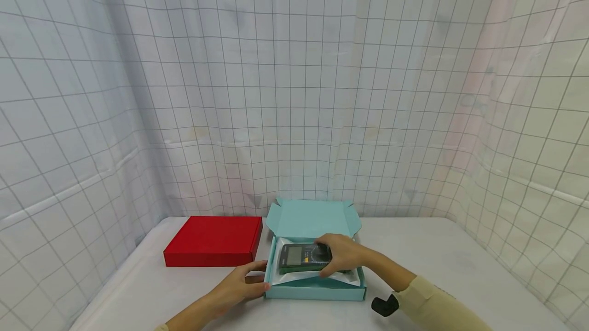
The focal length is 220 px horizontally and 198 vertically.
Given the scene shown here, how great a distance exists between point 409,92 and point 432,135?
0.181m

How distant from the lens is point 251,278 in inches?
20.36

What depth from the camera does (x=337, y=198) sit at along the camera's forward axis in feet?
2.715

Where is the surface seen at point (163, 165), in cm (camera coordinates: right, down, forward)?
(-43.5, -0.1, 68.0)

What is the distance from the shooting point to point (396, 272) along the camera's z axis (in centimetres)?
43.7

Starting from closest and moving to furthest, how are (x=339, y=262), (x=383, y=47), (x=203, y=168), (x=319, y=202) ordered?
1. (x=339, y=262)
2. (x=383, y=47)
3. (x=203, y=168)
4. (x=319, y=202)

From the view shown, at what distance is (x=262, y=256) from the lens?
622 mm

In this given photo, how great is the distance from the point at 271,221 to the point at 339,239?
262mm

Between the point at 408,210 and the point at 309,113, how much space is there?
56.6 cm

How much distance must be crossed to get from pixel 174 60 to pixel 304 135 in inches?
16.55

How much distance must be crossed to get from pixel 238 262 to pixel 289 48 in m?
0.643

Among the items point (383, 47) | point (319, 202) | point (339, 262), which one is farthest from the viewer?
point (319, 202)

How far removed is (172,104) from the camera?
2.040 ft

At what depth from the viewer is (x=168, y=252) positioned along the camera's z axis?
56.8 cm

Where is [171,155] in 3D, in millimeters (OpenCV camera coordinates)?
(-406, -34, 673)

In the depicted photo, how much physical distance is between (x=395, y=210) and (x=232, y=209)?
24.36 inches

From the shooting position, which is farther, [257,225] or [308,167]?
[308,167]

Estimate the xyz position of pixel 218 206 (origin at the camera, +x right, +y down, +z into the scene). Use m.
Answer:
(-0.305, 0.160, 0.788)

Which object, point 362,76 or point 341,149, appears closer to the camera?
point 362,76

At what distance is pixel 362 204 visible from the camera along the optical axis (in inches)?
33.23

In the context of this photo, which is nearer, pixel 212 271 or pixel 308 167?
pixel 212 271

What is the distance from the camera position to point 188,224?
659 mm

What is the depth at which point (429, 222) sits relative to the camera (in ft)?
2.625
